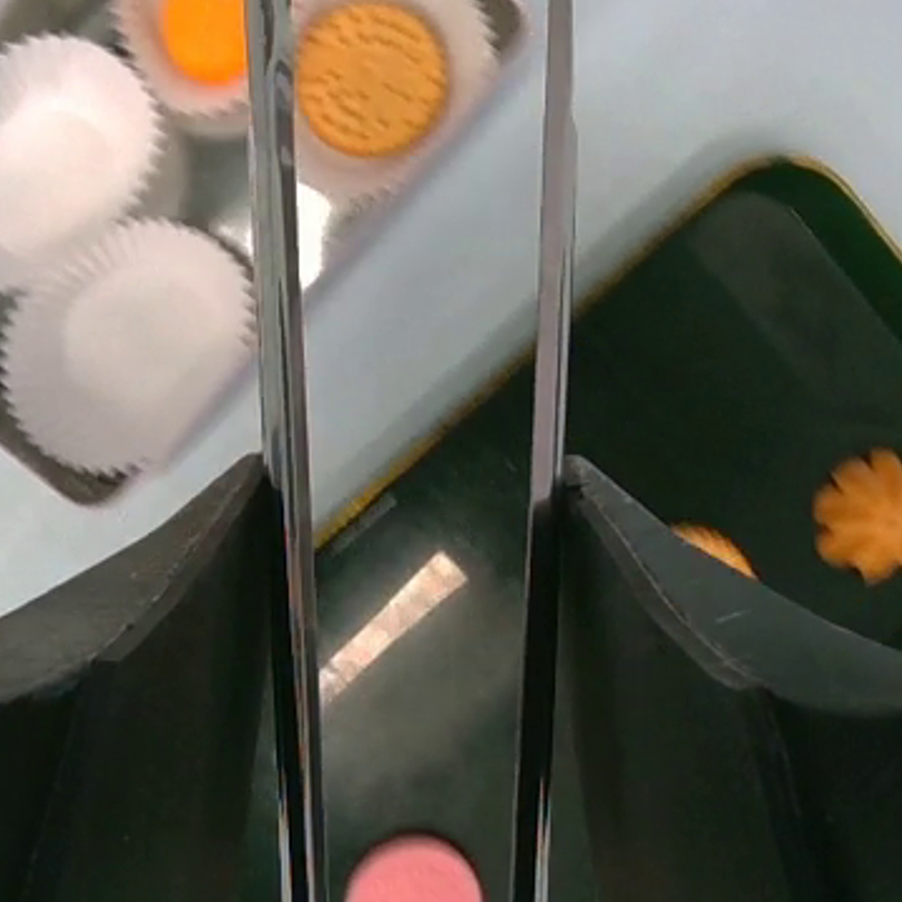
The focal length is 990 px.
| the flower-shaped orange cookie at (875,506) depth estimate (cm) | 32.9 |
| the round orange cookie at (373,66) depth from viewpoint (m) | 0.304 |
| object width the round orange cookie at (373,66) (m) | 0.047 |
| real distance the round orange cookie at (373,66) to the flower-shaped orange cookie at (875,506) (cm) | 22.0 |
